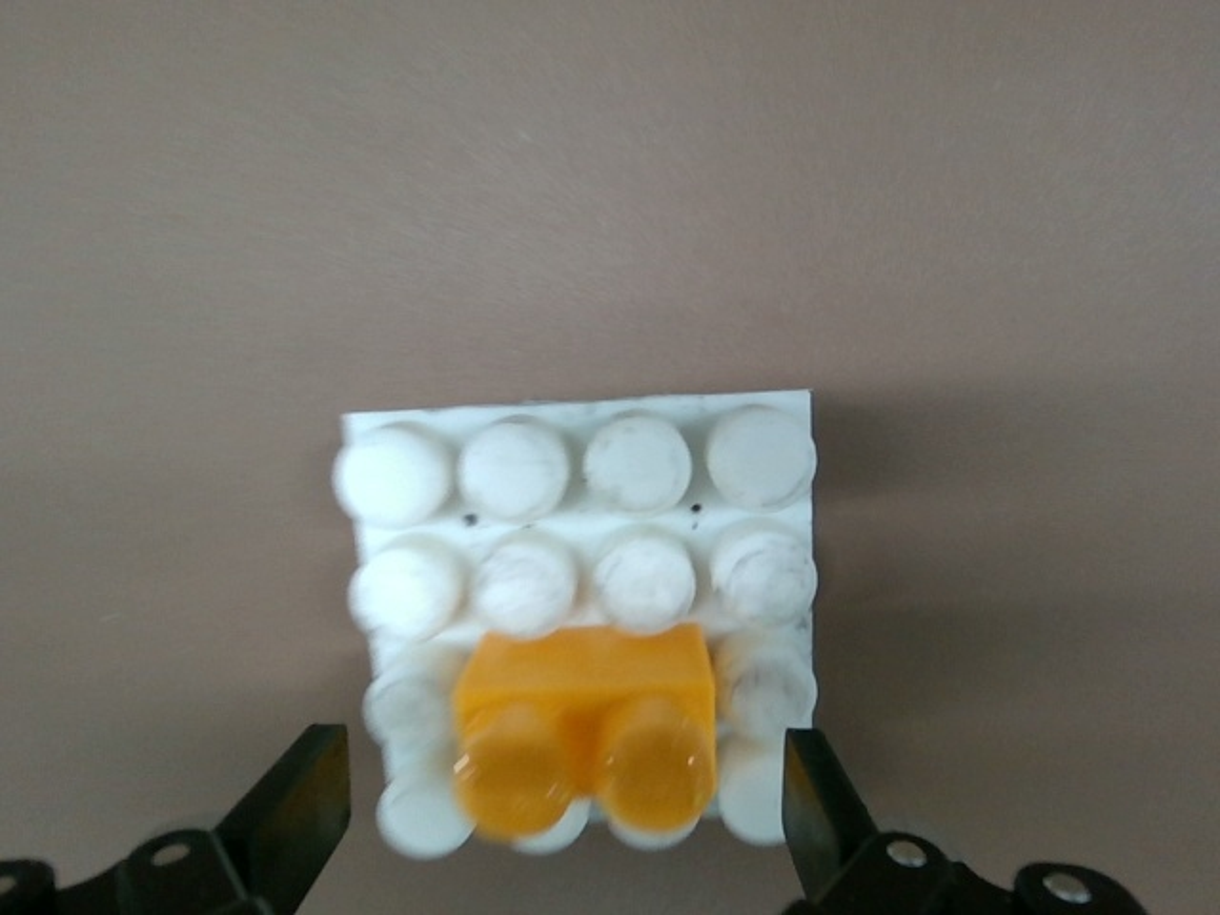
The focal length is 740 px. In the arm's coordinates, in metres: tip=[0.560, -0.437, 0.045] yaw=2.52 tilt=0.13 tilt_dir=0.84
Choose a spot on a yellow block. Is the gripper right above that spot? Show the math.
Yellow block: pixel (599, 710)
Going straight down, the gripper lands at: (573, 712)
Error right in the picture ≈ 0.006 m
Error up in the picture ≈ 0.000 m
Picture right, in the arm's axes = (cos(yaw), sin(yaw)) = (cos(2.52), sin(2.52)) = (-0.813, 0.582)
Picture up, in the arm's axes = (-sin(yaw), cos(yaw)) = (-0.582, -0.813)
Move = error right · picture right + error up · picture up = 0.006 · (-0.813, 0.582) + 0.000 · (-0.582, -0.813) = (-0.005, 0.003) m
Goal = tip + move = (0.560, -0.437) + (-0.005, 0.003) = (0.555, -0.434) m
Distance to move = √((-0.005)² + 0.003²) = 0.006 m
Lined up (within 0.02 m)? 0.006 < 0.02, so yes
